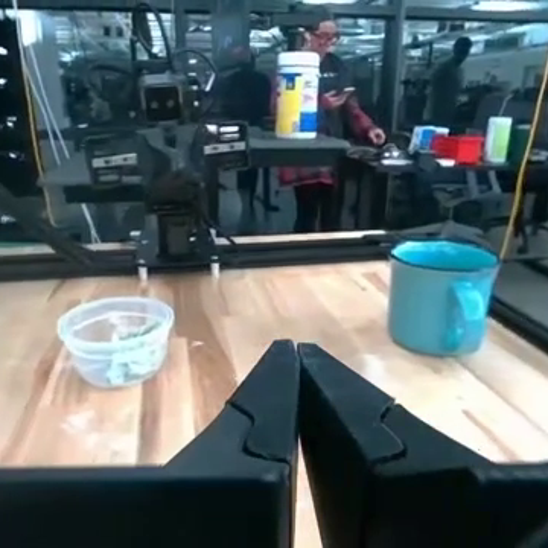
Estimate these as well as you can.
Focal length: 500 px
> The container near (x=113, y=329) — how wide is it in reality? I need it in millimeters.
about 92 millimeters
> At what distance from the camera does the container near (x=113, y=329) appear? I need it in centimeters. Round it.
about 51 centimeters
